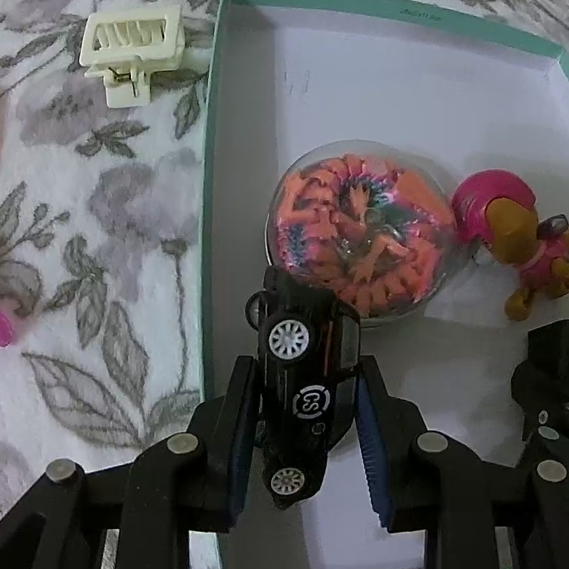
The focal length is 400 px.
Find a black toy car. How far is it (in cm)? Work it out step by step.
Position in the image: (308, 351)
Edge pixels: (262, 388), (356, 380)
Size in pixels = √((356 - 262)² + (388 - 380)²) = 94 px
Actual size ≈ 2.6 cm
Distance = focal length × actual size / size in pixels = 400 × 2.6 / 94 = 11.1 cm
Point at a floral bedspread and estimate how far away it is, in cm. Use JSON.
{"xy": [105, 295], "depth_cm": 15.0}
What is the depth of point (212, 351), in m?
0.143
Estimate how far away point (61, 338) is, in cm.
14.1
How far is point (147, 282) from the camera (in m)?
0.154
